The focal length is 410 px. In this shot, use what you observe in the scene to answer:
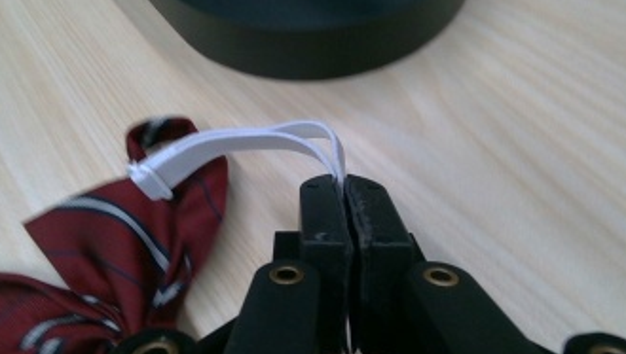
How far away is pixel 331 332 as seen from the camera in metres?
0.078

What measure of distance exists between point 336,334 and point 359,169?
8.0 cm

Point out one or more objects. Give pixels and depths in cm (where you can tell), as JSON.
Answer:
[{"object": "white elastic strap", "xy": [245, 146], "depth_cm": 12.7}, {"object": "bow tie", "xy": [99, 256]}]

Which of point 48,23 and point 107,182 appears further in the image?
point 48,23

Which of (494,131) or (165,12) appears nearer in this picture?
(494,131)

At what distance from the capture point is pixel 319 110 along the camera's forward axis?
0.163 meters

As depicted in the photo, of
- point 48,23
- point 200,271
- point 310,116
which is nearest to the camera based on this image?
point 200,271

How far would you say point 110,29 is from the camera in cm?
18.7

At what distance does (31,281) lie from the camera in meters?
0.128

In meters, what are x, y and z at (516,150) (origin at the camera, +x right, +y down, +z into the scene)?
(0.074, -0.010, 0.151)

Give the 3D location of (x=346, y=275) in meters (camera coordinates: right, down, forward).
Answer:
(0.006, 0.019, 0.078)

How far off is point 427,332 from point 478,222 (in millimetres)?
88

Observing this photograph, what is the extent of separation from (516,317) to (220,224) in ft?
0.324

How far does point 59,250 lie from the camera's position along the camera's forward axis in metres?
0.131

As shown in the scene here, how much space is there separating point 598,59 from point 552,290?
0.099 m

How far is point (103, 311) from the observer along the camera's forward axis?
0.403 ft

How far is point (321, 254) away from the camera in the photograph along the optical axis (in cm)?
7.7

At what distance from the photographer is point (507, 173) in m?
0.148
